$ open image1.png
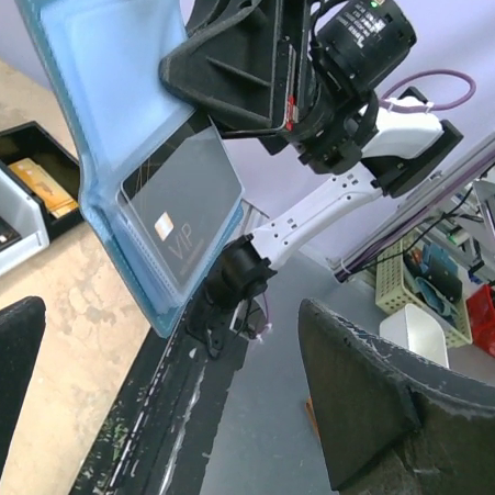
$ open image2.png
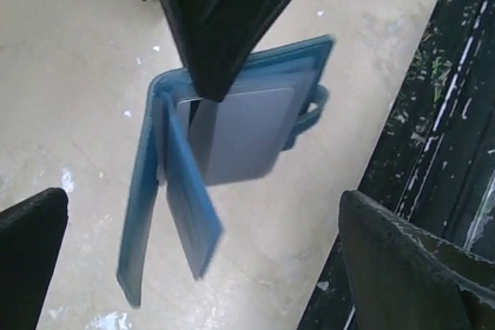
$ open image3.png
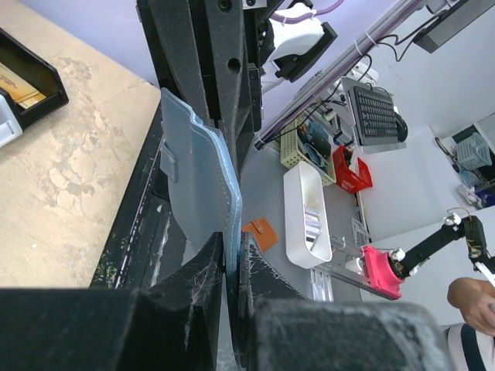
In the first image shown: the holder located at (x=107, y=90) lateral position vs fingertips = left by 2.2 cm
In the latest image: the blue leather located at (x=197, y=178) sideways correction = left by 2.1 cm
